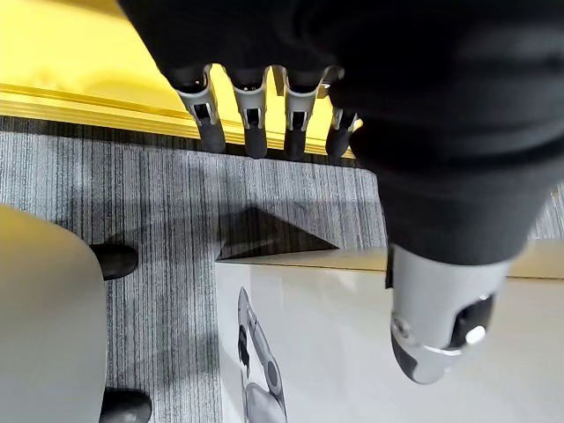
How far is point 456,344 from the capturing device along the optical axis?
0.244ft

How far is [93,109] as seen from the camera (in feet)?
1.17

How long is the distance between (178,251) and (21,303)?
418 mm

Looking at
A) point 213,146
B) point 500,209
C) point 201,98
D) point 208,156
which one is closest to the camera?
point 500,209

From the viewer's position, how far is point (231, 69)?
85mm

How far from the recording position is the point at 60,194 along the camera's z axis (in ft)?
1.56

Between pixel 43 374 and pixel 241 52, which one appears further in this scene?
pixel 43 374

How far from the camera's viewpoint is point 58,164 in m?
0.48

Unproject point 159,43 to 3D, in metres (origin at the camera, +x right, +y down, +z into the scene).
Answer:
(-0.038, -0.050, 0.075)

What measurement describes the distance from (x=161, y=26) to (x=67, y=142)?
580 millimetres

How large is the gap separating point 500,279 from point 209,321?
1.876 ft

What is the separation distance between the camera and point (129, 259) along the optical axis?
0.49 m

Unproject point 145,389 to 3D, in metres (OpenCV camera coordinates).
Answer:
(-0.268, 0.313, 0.488)

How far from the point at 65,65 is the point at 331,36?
44.5 centimetres

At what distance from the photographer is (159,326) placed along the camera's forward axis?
0.51m

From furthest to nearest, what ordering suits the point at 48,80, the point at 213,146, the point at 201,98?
the point at 48,80
the point at 213,146
the point at 201,98

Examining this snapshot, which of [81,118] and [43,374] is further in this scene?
[81,118]

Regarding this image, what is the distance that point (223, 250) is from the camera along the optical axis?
0.59 m

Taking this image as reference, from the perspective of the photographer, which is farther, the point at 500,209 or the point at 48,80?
the point at 48,80

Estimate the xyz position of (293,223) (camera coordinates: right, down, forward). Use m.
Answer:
(0.007, 0.009, 0.676)

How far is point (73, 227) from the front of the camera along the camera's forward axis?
1.563ft

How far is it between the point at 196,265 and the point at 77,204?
0.783ft

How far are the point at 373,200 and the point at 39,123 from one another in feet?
2.62
